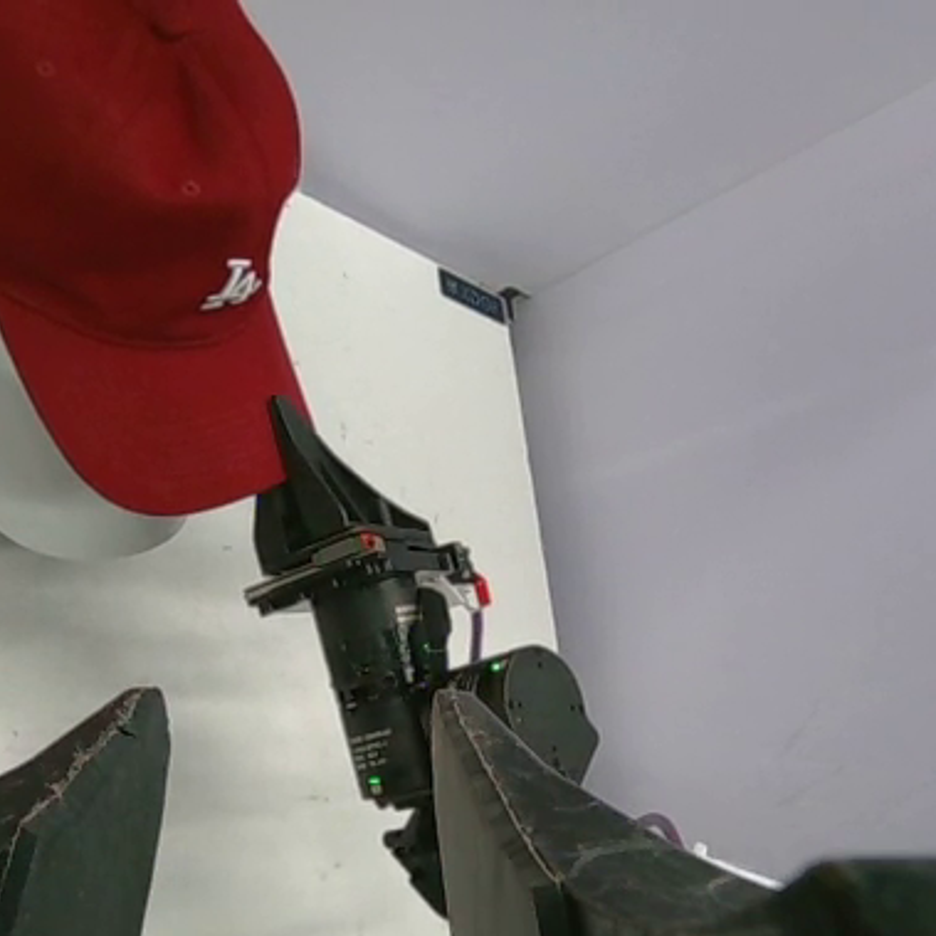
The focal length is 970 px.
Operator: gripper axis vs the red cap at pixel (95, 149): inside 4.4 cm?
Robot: no
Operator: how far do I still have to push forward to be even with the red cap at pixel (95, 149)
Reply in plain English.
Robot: The axial distance from the jaws to the red cap at pixel (95, 149) is 28.9 cm.
